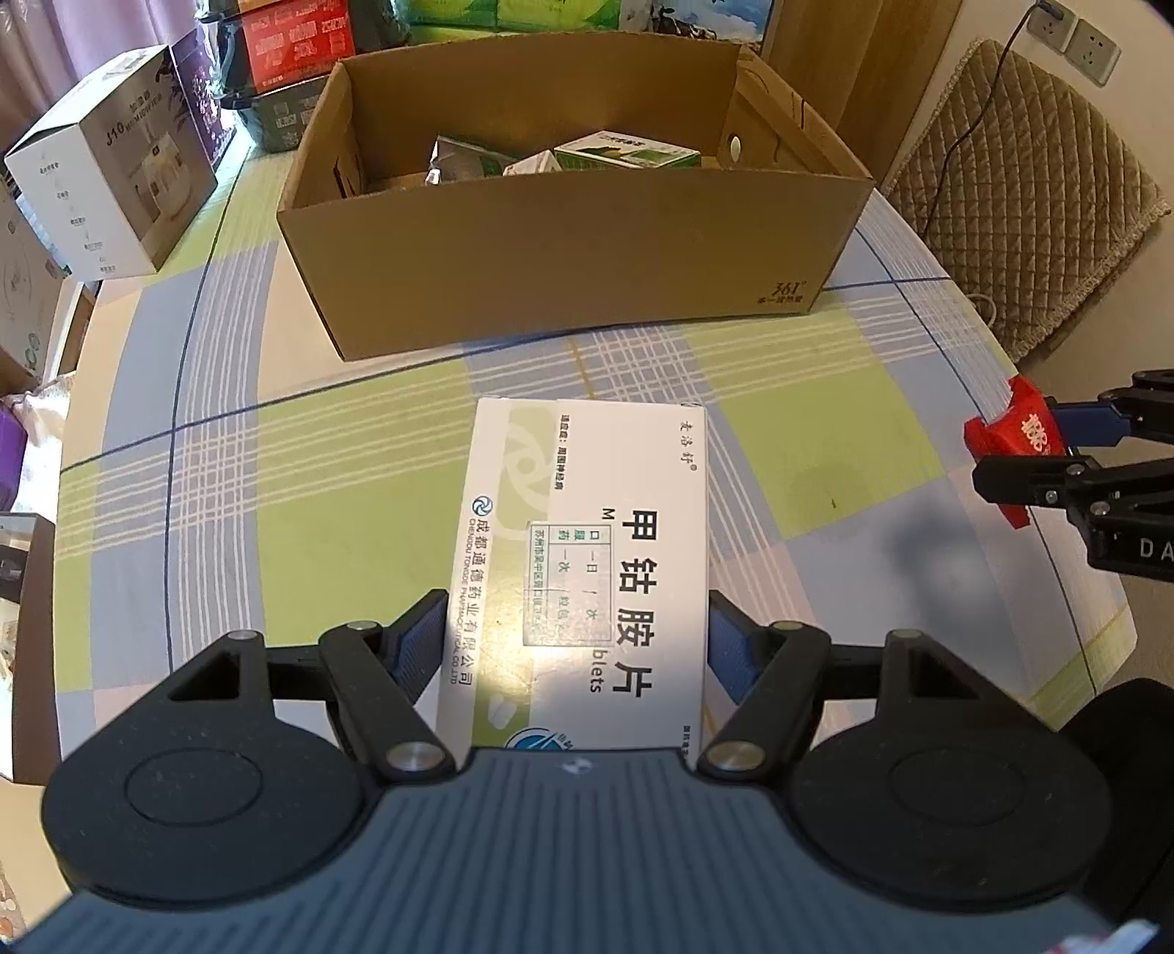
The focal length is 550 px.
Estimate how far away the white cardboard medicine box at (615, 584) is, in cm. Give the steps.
Actual size ≈ 6.8 cm
Opposite edges: (452, 578), (706, 588)
Apparent size = √((706 − 452)² + (588 − 578)²) = 254 px
Distance from the camera = focal length × actual size / apparent size = 550 × 6.8 / 254 = 14.7 cm
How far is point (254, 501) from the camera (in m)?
0.290
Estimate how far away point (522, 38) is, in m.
0.324
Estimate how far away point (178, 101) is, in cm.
31.4
